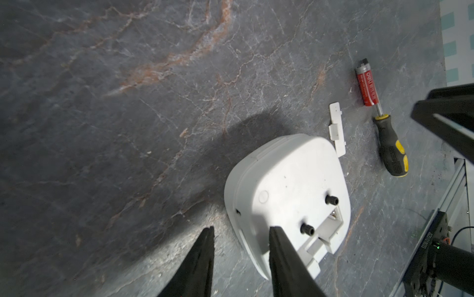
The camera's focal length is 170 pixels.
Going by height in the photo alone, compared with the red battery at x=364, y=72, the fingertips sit lower.
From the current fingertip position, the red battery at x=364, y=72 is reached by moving 6.0 inches to the right, 2.7 inches up and 6.0 inches forward.
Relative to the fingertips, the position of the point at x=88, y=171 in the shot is higher.
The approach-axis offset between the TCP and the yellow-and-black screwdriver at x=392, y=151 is 5.1 inches.
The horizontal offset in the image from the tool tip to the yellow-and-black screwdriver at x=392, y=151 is 8.0 inches to the right.
